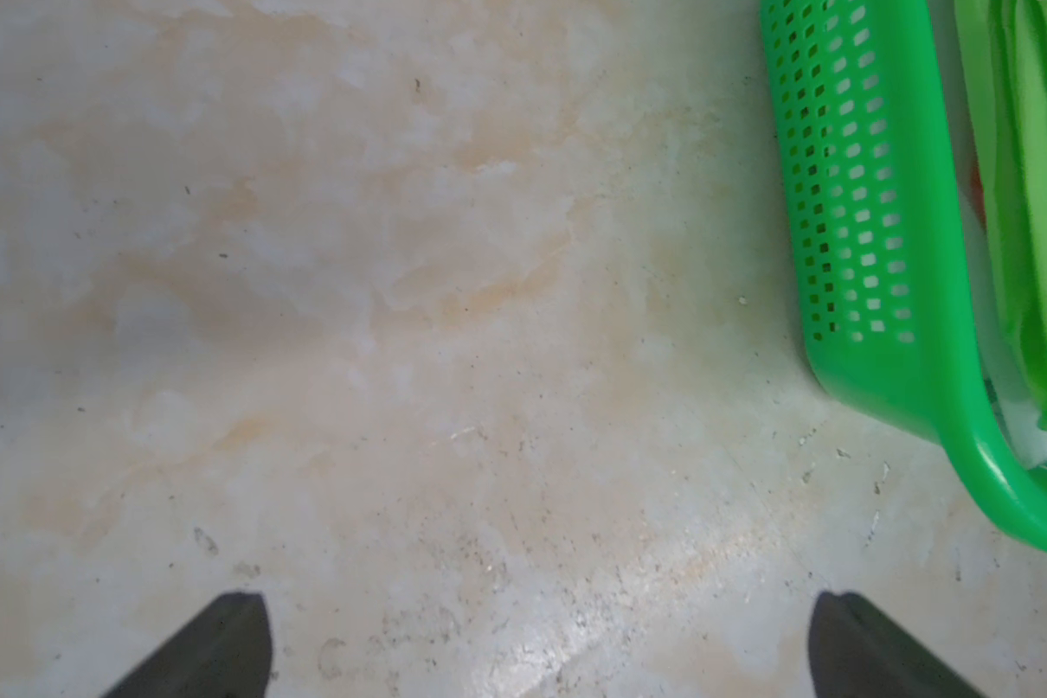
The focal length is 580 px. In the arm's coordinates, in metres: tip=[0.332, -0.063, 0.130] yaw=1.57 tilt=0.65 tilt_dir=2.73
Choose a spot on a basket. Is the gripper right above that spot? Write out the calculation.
Basket: pixel (831, 136)
Going straight down, the gripper lands at: (425, 468)
Error right in the image ≈ 0.139 m
Error up in the image ≈ 0.110 m
Image right, in the arm's axes = (cos(yaw), sin(yaw)) = (cos(1.57), sin(1.57)) = (0.001, 1.000)
Image up, in the arm's axes = (-sin(yaw), cos(yaw)) = (-1.000, 0.001)
Move = error right · image right + error up · image up = 0.139 · (0.001, 1.000) + 0.110 · (-1.000, 0.001) = (-0.110, 0.139) m
New position = tip + move = (0.332, -0.063) + (-0.110, 0.139) = (0.222, 0.076) m
Length of the move = √((-0.110)² + 0.139²) = 0.177 m
Lined up (within 0.02 m)? 0.177 ≥ 0.02, so no
